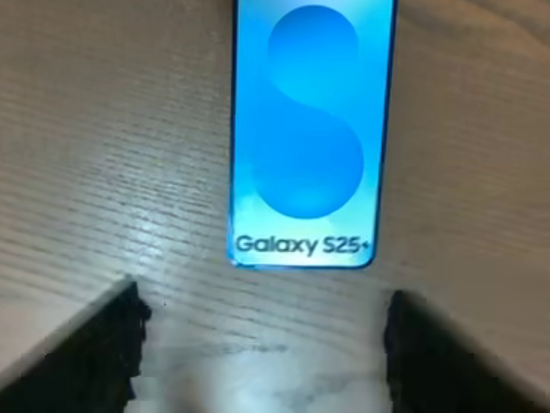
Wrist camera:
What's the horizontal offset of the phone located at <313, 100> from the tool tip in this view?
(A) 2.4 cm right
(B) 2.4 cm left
A
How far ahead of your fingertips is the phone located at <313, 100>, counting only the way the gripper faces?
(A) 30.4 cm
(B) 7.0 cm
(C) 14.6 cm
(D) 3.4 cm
C
